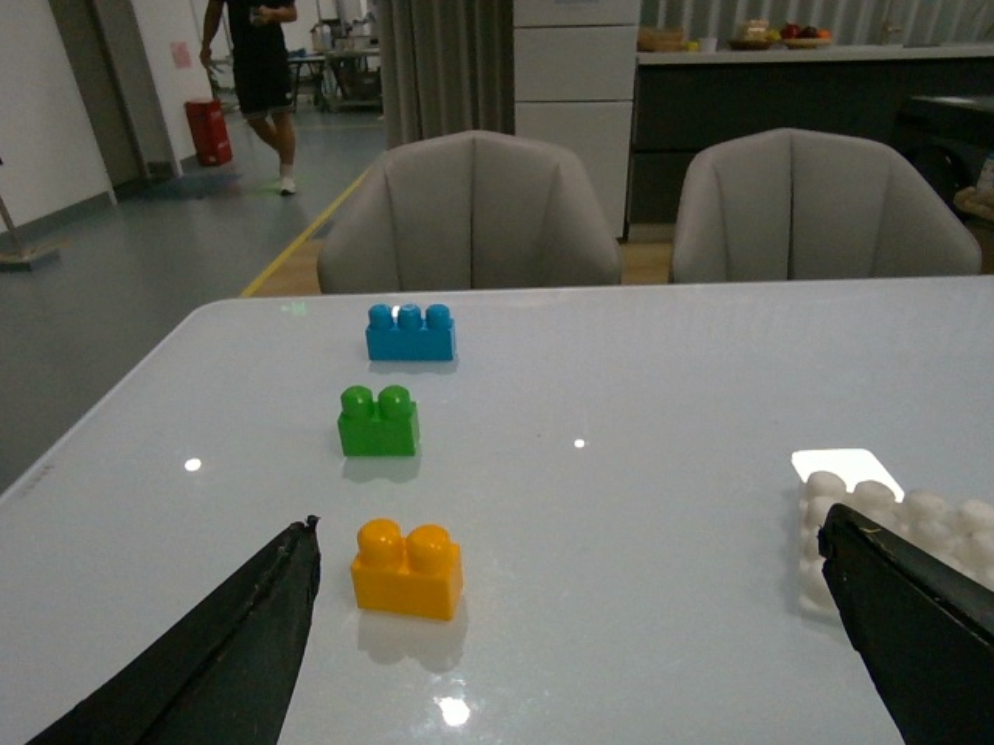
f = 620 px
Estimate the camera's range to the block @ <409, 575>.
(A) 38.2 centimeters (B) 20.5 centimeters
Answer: (A)
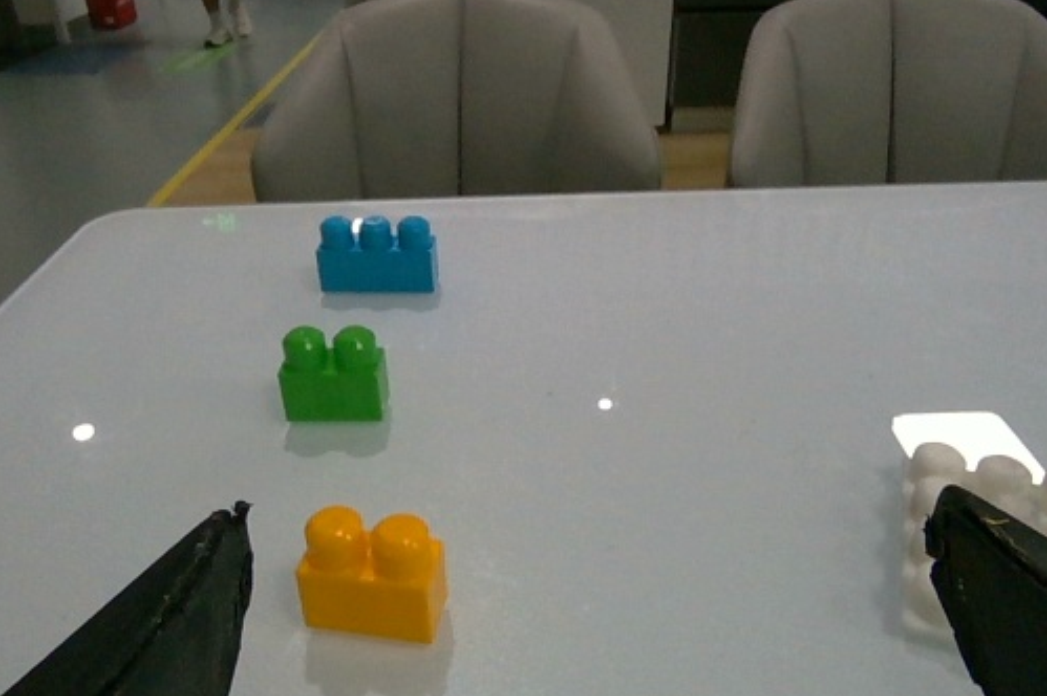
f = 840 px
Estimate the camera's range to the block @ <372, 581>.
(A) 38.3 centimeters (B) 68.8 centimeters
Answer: (A)
